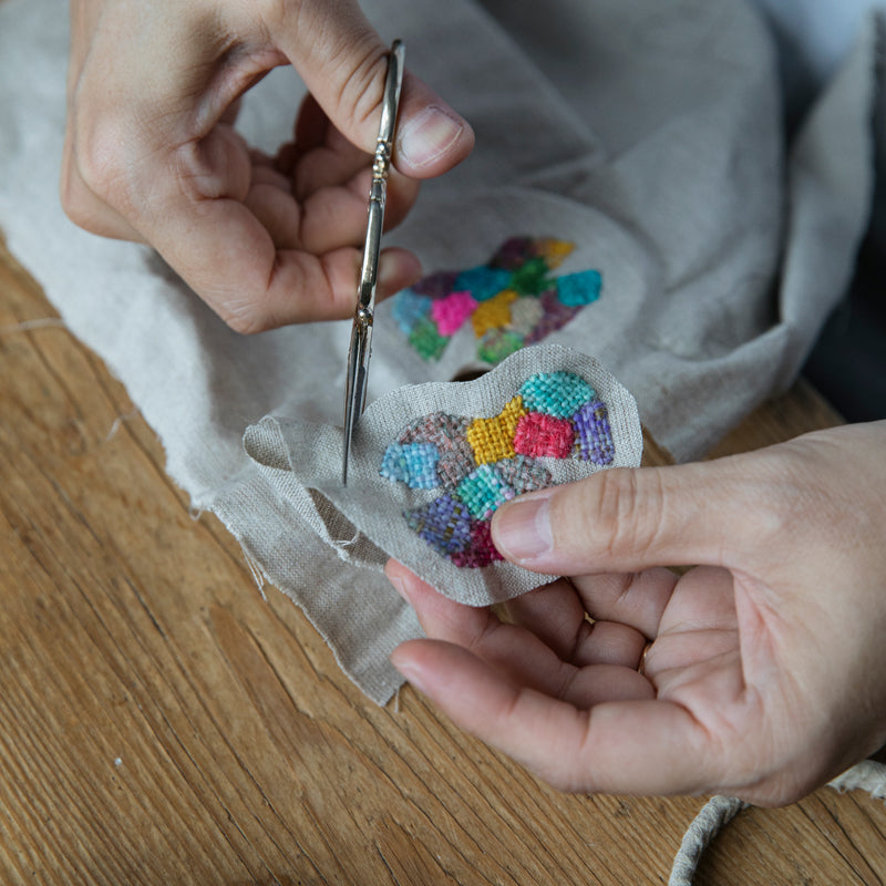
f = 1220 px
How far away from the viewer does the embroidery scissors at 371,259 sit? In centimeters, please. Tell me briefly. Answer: Looks like 27.5 cm.
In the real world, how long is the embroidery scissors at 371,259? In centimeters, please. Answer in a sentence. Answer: I'd say 10.1 cm.
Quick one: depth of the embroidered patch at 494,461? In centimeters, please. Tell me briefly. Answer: Close to 27.6 cm.
